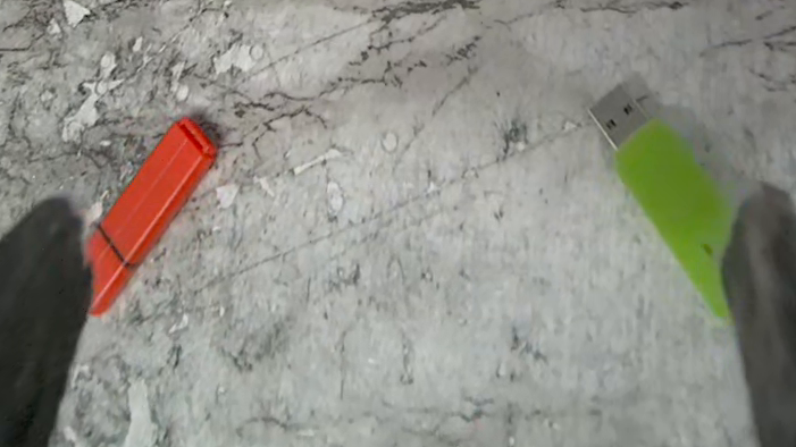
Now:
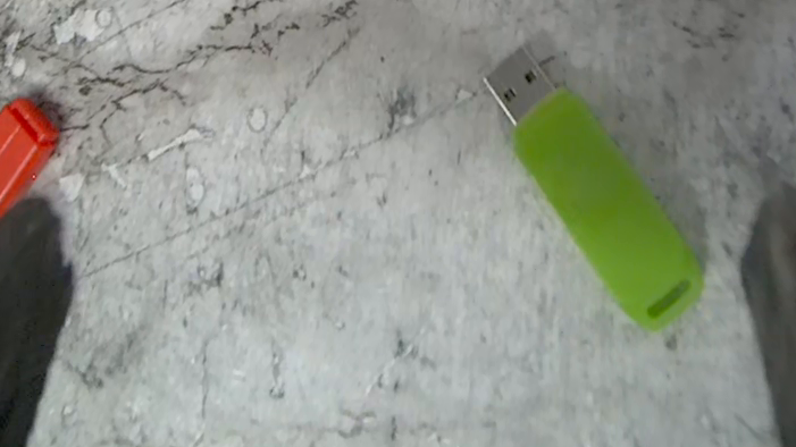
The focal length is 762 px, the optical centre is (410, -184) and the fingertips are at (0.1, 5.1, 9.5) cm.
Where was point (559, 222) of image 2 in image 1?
[655, 237]
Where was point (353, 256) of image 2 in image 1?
[473, 262]
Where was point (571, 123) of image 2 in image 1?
[664, 151]
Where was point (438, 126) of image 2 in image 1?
[548, 152]
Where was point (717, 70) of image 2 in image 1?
[789, 111]
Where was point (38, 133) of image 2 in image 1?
[203, 147]
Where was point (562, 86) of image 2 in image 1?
[655, 120]
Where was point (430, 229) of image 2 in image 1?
[541, 240]
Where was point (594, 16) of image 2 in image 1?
[681, 62]
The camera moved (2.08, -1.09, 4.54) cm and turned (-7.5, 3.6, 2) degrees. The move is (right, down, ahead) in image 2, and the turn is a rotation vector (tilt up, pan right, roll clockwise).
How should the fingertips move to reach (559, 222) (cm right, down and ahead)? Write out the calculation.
In image 1: (655, 237)
Lens distortion: small
Corrected for the turn = (655, 237) rotated by (7.5, -3.6, -2) degrees = (602, 102)
Disparity in y = 102 − 222 = -120 px
Pixels from centre = 102 − (-184) = 286 px
Depth = (focal length × move down − pixels from centre × move ahead) ÷ disparity = (762 × (-1.09) − 286 × 4.54) ÷ (-120) = (-830.58 − 1298.44) ÷ (-120) = -2129.02 ÷ (-120) = 17.7 cm
Right of the camera ≈ 3.5 cm
Down from the camera ≈ 8.8 cm
From the fingertips = (right, down, depth) − fingertips = (3.5, 8.8, 17.7) − (0.1, 5.1, 9.5) = (3.4, 3.7, 8.2) cm
If I closed now, would that point be between the fingertips? no
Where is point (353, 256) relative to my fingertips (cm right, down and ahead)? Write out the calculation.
In image 1: (473, 262)
Lens distortion: small
Corrected for the turn = (473, 262) rotated by (7.5, -3.6, -2) degrees = (435, 134)
Disparity in y = 134 − 256 = -122 px
Pixels from centre = 134 − (-184) = 318 px
Depth = (focal length × move down − pixels from centre × move ahead) ÷ disparity = (762 × (-1.09) − 318 × 4.54) ÷ (-122) = (-830.58 − 1443.72) ÷ (-122) = -2274.3 ÷ (-122) = 18.6 cm
Right of the camera ≈ -1.4 cm
Down from the camera ≈ 10.1 cm
From the fingertips = (right, down, depth) − fingertips = (-1.4, 10.1, 18.6) − (0.1, 5.1, 9.5) = (-1.5, 5.0, 9.1) cm
If I closed now, would that point be between the fingertips? no
